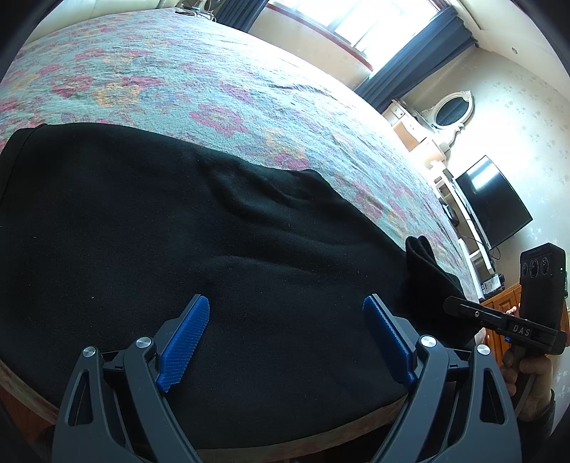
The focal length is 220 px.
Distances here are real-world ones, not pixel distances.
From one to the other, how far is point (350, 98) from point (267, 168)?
104.9 centimetres

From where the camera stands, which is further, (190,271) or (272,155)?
(272,155)

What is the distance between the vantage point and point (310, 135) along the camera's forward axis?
1.104ft

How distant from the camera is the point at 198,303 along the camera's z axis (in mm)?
93

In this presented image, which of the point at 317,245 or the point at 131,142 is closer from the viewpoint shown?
the point at 131,142

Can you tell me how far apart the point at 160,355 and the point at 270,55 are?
991mm

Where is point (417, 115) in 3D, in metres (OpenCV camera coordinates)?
(1.934, -1.765, 2.396)

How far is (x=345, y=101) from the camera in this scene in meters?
0.770

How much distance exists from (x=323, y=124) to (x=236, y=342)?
43.1 centimetres

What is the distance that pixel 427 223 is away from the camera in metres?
0.487

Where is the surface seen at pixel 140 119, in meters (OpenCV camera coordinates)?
(-0.143, -0.115, 0.157)

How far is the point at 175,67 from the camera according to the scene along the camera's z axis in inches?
9.74

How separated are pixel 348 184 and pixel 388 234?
9.6 cm

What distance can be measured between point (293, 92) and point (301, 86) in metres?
0.124

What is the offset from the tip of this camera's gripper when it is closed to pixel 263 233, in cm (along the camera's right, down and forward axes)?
(-1.6, -3.7, 2.9)

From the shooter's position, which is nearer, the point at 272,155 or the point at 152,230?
the point at 152,230

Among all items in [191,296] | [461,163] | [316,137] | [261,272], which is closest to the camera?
[191,296]

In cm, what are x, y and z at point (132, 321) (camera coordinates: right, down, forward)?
(-7.4, 4.2, 8.1)

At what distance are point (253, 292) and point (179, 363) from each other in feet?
0.226

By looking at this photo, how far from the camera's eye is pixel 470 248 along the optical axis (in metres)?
1.378

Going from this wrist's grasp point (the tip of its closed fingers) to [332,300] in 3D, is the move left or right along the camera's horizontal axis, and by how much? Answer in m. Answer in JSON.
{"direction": "right", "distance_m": 0.037}

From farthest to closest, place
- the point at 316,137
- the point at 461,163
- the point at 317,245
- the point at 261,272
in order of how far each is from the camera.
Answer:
the point at 461,163, the point at 316,137, the point at 317,245, the point at 261,272

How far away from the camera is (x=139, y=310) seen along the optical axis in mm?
86

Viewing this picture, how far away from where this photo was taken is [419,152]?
6.620ft

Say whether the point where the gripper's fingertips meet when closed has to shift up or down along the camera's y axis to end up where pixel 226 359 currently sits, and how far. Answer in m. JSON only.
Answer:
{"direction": "down", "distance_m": 0.030}

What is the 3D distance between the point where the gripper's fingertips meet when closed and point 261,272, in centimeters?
2.2

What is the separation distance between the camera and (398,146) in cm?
93.6
